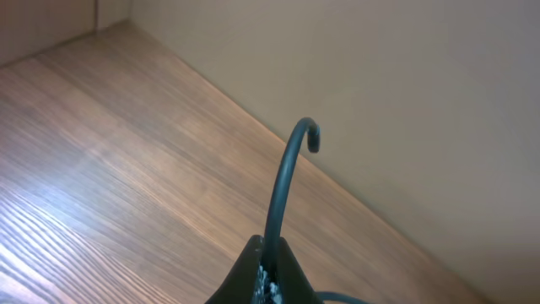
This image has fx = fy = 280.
The point at (478, 210) is how far from the camera in cm? Leave out the unit. -> 72.7
What's the camera's distance to the point at (264, 124) in cm? Leave out the unit. -> 82.4
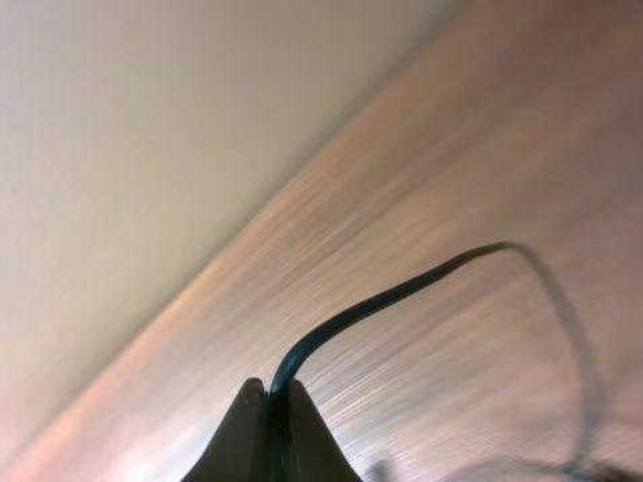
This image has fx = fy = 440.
The point at (81, 232) is how far from the camera in cm? Leave out the unit. -> 45.7
What's the camera's distance to the point at (430, 296) in cm? Leave out the unit. -> 37.1
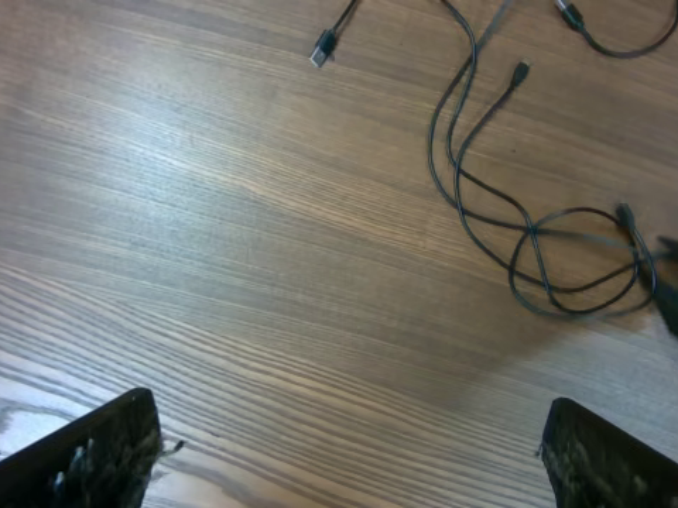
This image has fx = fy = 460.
The point at (74, 140) is how far from the camera in cm? Leave out the unit. -> 40.2
What's the camera's distance to the point at (668, 289) in cm? Leave out the unit. -> 41.2
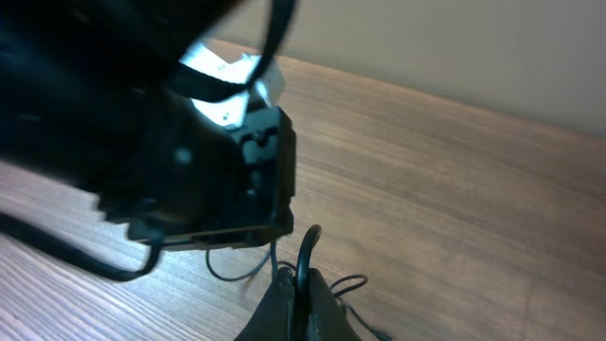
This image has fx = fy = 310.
The point at (578, 46) is how far from the camera in cm? Leave out the unit. -> 43.4
What's the camera's distance to the point at (320, 50) in cm? Leave out the unit. -> 61.3
